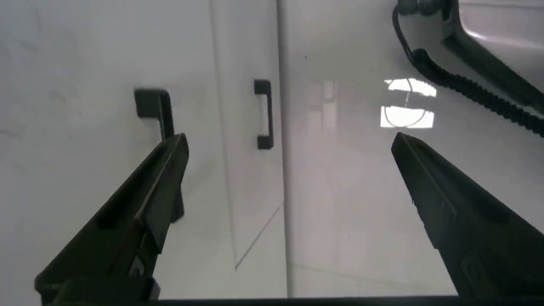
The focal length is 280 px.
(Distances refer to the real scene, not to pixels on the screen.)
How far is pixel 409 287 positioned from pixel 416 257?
0.082 meters

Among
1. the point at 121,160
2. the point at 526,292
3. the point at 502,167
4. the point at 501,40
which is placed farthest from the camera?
the point at 502,167

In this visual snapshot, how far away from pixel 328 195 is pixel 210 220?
0.379m

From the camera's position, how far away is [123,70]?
187 mm

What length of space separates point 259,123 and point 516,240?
329 millimetres

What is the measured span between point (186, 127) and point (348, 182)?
42.8 cm

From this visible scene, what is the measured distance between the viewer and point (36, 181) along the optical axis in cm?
14.4

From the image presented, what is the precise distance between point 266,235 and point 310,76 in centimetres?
32.6

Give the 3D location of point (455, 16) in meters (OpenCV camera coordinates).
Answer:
(0.196, -0.148, 0.290)

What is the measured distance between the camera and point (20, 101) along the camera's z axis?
0.136 metres

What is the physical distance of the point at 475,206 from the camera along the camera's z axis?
3.31 inches

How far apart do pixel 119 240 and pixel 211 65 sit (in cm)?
23.4

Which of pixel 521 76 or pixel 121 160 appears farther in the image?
pixel 521 76

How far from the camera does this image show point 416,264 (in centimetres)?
58.7

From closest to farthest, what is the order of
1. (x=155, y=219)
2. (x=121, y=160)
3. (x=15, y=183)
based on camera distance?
(x=155, y=219) < (x=15, y=183) < (x=121, y=160)

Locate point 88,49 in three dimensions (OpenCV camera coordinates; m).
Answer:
(-0.107, -0.064, 0.165)

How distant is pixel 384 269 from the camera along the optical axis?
24.32 inches

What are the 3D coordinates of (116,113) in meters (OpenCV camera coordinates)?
(-0.101, -0.029, 0.184)

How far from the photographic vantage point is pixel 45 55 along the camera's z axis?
5.69 inches

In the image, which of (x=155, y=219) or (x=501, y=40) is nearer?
(x=155, y=219)

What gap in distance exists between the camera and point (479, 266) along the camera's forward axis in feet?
0.246

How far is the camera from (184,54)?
24.0 centimetres

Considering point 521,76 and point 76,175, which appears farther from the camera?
point 521,76
